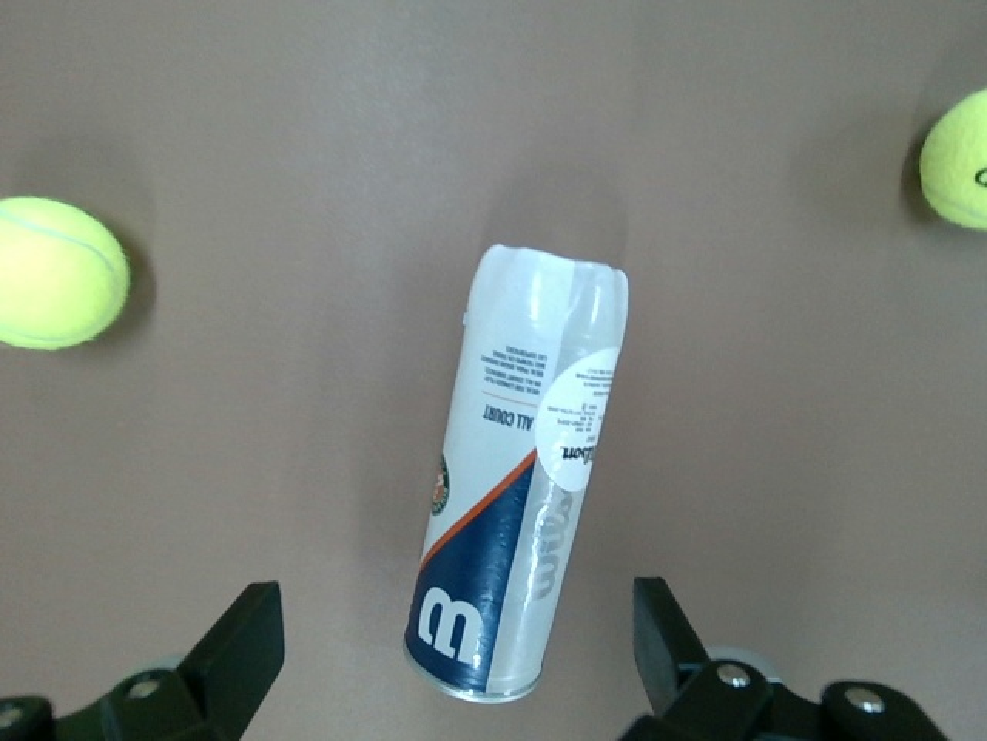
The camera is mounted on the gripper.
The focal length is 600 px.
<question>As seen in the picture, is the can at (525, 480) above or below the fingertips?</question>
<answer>above</answer>
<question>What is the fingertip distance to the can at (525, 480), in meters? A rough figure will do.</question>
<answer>0.11 meters</answer>
